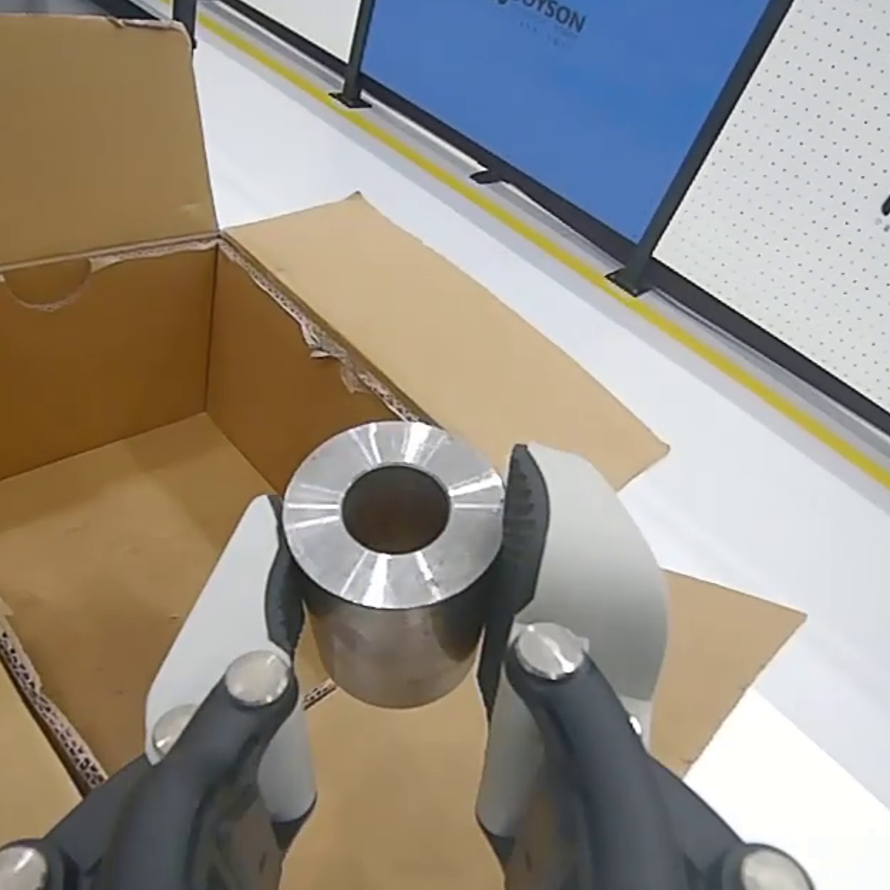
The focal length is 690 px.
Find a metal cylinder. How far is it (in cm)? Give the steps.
Location: (390, 516)
Endpoints: (384, 707), (395, 421)
Apparent size = √((395 - 384)² + (707 - 421)²) = 286 px
True size ≈ 5.3 cm
Depth = focal length × true size / apparent size = 690 × 5.3 / 286 = 12.8 cm
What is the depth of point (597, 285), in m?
2.33
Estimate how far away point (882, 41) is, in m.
1.76
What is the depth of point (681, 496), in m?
1.68
